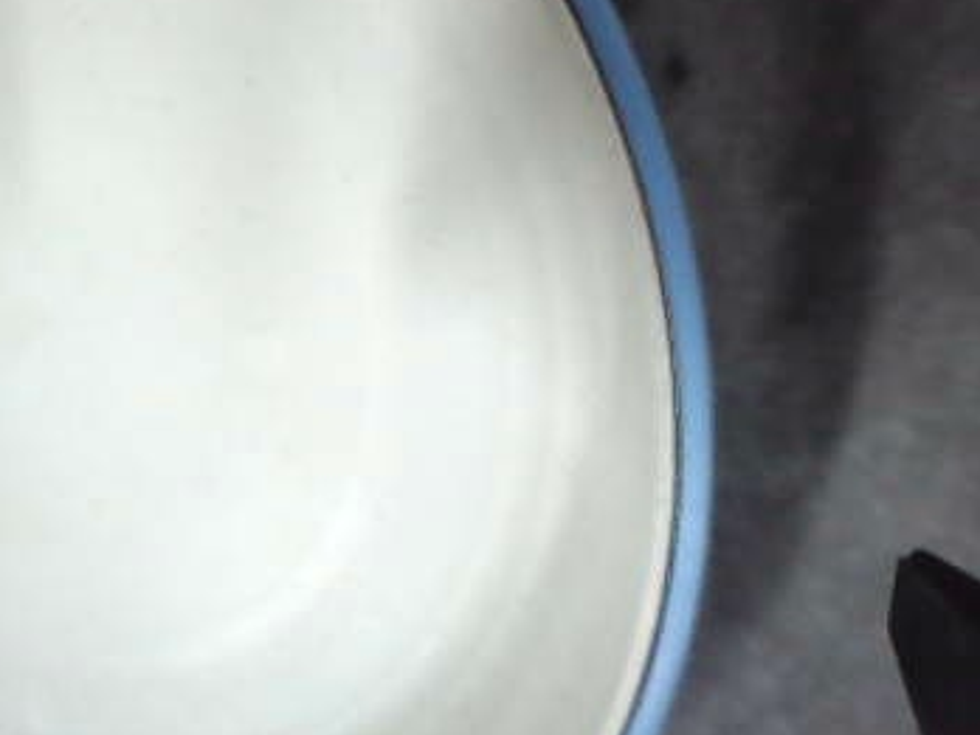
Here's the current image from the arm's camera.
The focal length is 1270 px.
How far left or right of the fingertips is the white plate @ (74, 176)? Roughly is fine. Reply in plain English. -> It's 2 inches to the left.
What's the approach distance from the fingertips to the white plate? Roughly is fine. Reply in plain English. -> Approximately 3 inches.
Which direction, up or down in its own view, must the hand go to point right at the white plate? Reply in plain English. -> The gripper should go up.
